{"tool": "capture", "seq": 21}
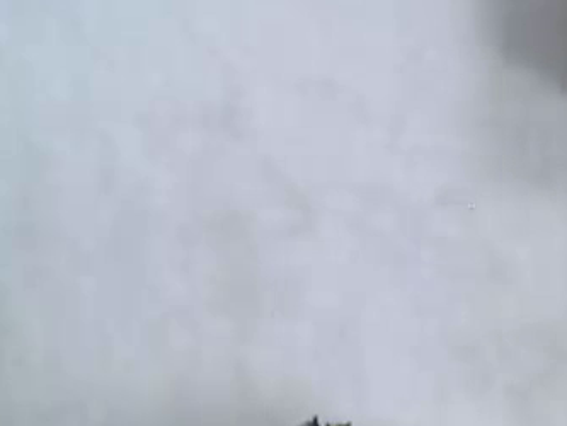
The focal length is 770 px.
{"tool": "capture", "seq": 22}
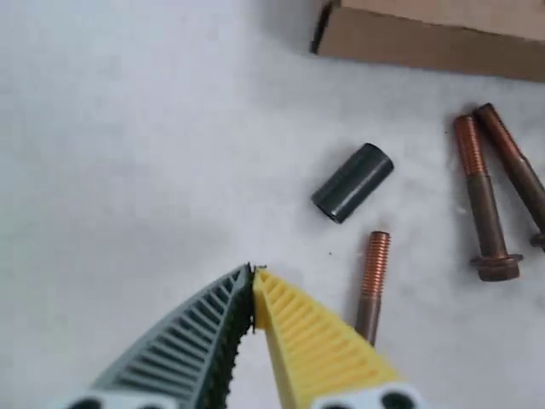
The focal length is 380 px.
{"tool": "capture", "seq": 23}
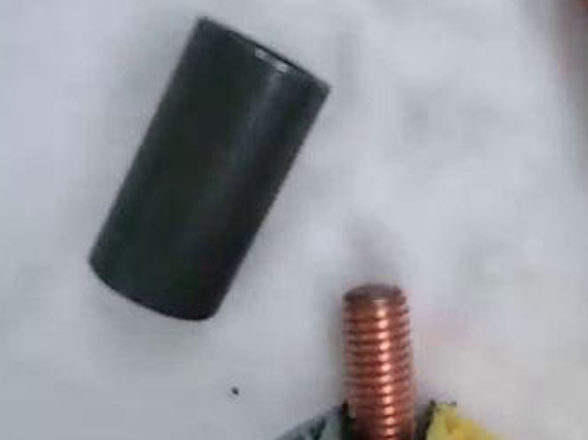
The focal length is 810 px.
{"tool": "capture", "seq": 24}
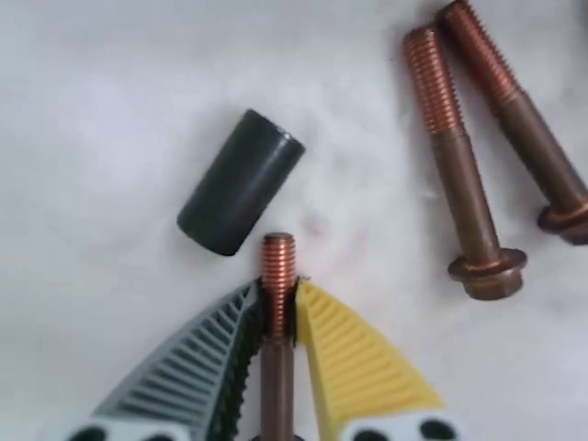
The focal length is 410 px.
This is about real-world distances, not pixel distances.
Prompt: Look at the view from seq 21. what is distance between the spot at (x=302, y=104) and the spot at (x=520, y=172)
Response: I get 5.7 cm.

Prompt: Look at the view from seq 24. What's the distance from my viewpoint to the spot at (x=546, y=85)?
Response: That's 11.7 cm.

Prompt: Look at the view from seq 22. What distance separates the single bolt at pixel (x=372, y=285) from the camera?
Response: Somewhere near 16.6 cm.

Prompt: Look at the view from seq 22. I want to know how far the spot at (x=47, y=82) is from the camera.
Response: Somewhere near 17.9 cm.

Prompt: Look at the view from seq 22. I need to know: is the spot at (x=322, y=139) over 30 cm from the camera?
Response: Nope

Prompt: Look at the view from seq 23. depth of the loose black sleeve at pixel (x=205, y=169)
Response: 10.4 cm.

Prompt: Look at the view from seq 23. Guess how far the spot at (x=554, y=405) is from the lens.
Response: Roughly 11.6 cm.

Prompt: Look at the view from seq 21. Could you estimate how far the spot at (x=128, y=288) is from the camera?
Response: Roughly 18.2 cm.

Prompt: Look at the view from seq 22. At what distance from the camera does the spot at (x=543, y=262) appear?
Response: It's roughly 17.6 cm from the lens.

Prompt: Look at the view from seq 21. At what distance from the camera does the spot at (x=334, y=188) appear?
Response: Estimated at 18.5 cm.

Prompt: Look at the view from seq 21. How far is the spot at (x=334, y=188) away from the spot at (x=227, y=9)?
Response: roughly 6.2 cm

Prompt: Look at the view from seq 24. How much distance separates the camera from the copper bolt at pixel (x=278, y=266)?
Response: Estimated at 12.3 cm.

